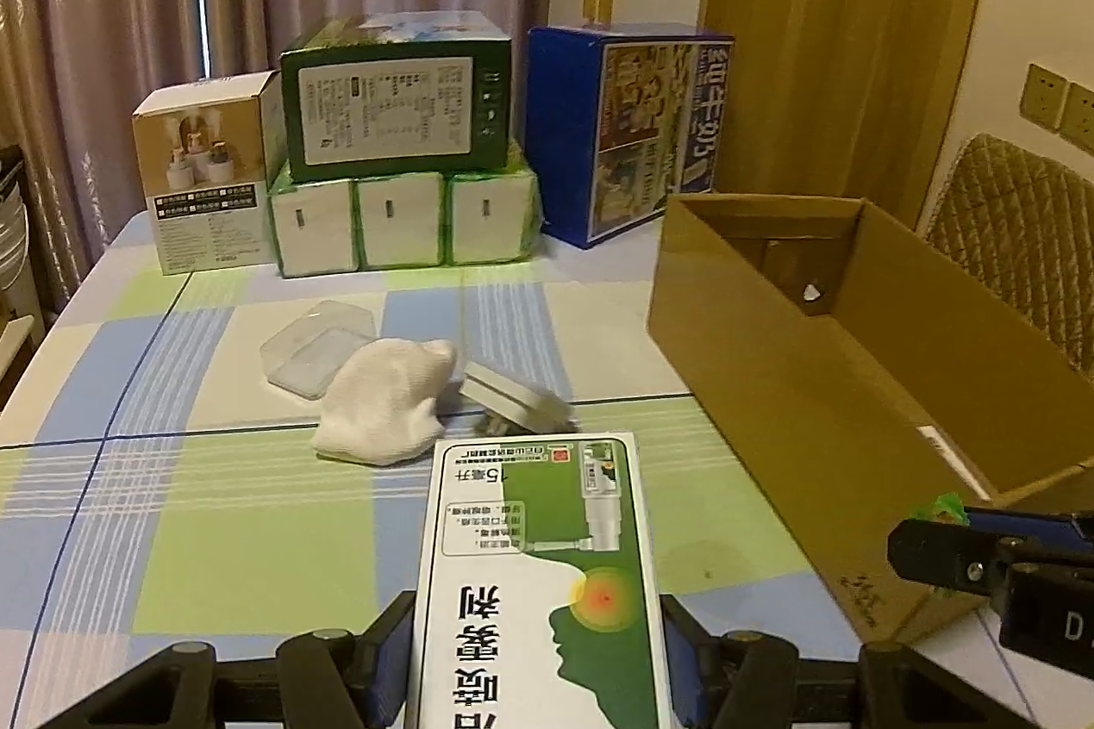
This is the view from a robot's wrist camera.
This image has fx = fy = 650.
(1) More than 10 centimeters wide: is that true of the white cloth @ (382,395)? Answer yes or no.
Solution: no
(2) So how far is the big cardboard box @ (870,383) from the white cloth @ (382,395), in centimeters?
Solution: The distance of the big cardboard box @ (870,383) from the white cloth @ (382,395) is about 29.6 centimeters.
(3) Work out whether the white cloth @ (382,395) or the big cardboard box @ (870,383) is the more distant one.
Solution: Of the two, the white cloth @ (382,395) and the big cardboard box @ (870,383), the farther is the white cloth.
